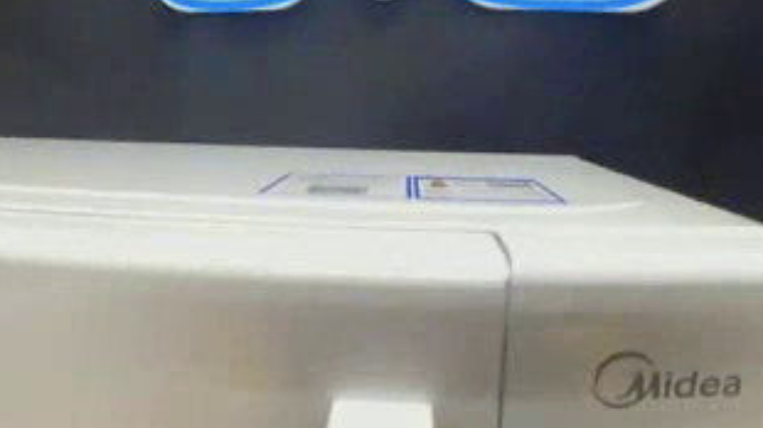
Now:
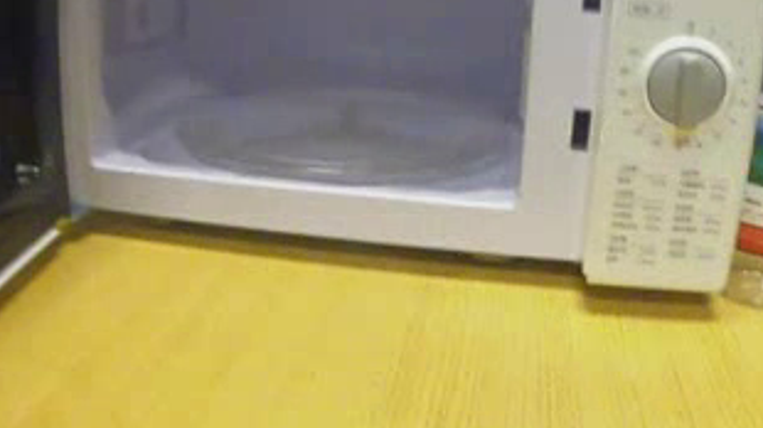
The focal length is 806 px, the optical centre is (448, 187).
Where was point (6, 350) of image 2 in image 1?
out of view
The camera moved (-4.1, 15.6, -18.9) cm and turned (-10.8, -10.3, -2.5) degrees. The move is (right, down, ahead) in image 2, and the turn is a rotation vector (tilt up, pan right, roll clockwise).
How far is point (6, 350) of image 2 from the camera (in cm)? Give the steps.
Same point in image 1: out of view, so can't triangulate
Depth ≈ 31.2 cm
